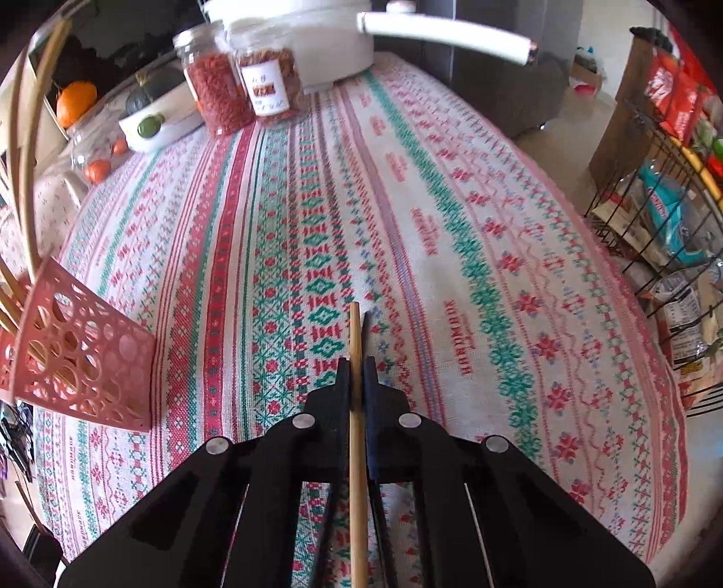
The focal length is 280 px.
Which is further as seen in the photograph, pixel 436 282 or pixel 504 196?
pixel 504 196

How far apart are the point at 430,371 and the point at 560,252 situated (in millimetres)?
121

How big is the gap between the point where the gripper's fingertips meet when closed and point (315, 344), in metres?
0.028

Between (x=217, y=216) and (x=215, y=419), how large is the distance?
15.3 centimetres

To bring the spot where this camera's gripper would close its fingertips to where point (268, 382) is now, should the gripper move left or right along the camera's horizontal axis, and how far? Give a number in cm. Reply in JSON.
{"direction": "left", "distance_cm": 4.7}

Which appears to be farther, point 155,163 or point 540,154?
point 540,154

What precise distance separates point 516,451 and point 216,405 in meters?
0.140

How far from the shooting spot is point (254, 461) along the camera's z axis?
6.1cm

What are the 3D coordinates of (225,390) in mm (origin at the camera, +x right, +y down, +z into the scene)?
(-70, 49, 132)

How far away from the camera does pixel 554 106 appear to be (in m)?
0.648

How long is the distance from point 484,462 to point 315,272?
0.131 m

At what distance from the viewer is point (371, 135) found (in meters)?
0.226

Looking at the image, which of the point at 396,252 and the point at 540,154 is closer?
the point at 396,252

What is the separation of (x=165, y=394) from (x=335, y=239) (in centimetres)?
14.6

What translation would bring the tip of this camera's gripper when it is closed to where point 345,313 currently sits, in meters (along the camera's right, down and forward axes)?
(-0.007, -0.029, 0.019)

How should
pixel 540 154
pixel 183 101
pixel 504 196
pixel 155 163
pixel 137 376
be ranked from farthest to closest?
pixel 540 154 → pixel 155 163 → pixel 183 101 → pixel 504 196 → pixel 137 376

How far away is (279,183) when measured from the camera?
0.677ft

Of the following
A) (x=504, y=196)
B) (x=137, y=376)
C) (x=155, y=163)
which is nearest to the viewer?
(x=137, y=376)

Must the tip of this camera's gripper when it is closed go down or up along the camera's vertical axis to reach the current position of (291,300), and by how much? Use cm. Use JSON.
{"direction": "up", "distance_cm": 3.6}

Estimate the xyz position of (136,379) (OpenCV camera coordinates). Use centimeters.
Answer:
(-13.3, 4.8, 12.4)

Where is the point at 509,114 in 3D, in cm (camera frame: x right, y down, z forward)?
(40.5, -48.8, 53.3)

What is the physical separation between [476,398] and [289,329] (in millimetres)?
102

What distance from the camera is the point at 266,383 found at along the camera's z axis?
0.439 ft

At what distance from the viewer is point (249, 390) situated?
0.433 feet

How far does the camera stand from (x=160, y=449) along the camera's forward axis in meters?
0.117

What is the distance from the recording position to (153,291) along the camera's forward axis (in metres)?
0.170

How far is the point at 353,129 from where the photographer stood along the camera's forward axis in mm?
234
